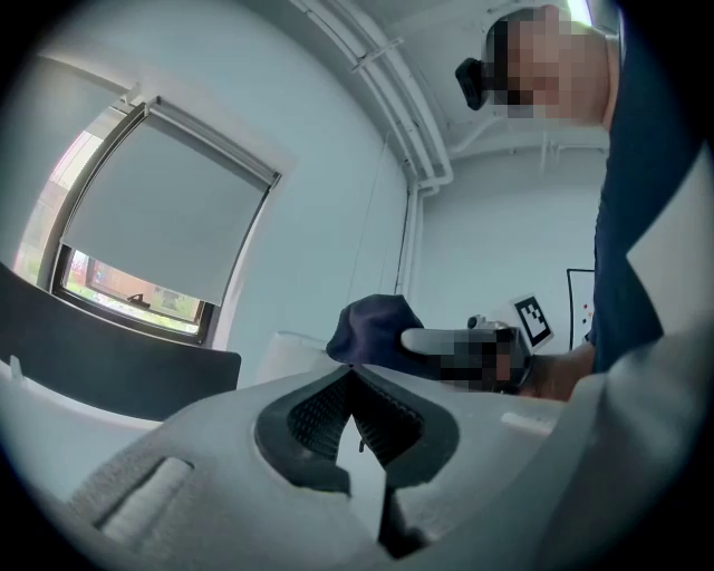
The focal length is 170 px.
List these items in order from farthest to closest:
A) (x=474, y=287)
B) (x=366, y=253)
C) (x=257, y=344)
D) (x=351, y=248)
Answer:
(x=474, y=287)
(x=366, y=253)
(x=351, y=248)
(x=257, y=344)

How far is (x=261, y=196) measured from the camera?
2.147 feet

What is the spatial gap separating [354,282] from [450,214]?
133.4cm

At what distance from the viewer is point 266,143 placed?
1.695 ft

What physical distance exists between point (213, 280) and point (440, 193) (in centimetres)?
211.4

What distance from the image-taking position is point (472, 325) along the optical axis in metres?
0.199

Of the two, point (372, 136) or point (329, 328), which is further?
point (372, 136)

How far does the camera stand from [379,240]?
3.729ft

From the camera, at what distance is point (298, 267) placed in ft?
2.120

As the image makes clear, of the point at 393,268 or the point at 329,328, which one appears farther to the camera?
the point at 393,268

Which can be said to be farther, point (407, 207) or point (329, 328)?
point (407, 207)

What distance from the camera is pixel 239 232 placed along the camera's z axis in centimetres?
59.0

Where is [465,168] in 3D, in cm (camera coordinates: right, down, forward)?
(128.6, -136.9, 156.2)

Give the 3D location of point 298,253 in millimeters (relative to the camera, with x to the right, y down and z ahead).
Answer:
(-233, -121, 642)

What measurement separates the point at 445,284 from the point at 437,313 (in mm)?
263

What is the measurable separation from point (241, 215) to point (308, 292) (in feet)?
1.427

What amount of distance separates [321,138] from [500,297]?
1.615 meters

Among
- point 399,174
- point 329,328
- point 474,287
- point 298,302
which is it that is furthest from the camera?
point 399,174

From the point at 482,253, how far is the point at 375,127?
141.8cm

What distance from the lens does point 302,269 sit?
2.170 feet

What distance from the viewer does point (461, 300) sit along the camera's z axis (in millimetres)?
1256

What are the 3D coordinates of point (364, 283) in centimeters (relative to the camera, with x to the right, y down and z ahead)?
(4.2, -0.2, 100.2)

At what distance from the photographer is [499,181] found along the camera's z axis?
4.316 ft
